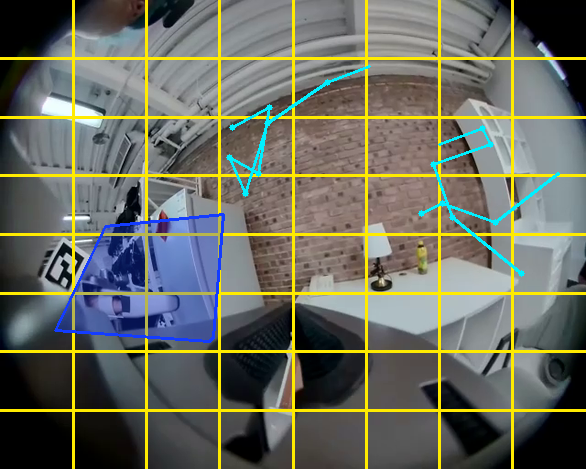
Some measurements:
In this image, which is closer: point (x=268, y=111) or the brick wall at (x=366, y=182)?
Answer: The brick wall at (x=366, y=182)
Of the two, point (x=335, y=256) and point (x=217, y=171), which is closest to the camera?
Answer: Point (x=335, y=256)
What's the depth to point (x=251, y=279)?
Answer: 40.1 inches
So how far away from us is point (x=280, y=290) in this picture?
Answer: 44.1 inches
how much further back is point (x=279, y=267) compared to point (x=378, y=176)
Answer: 9.5 inches
